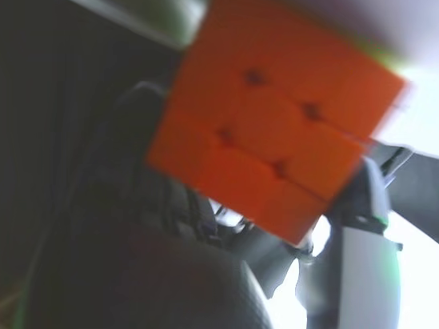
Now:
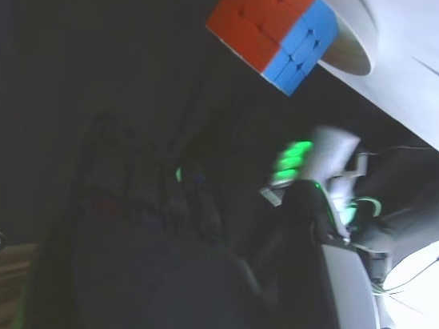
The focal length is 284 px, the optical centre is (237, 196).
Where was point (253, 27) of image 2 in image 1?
moved
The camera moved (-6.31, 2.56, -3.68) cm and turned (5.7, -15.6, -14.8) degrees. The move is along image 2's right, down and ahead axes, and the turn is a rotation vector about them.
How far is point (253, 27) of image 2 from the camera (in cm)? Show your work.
In image 1: it moved, so can't triangulate
Depth ≈ 23.8 cm
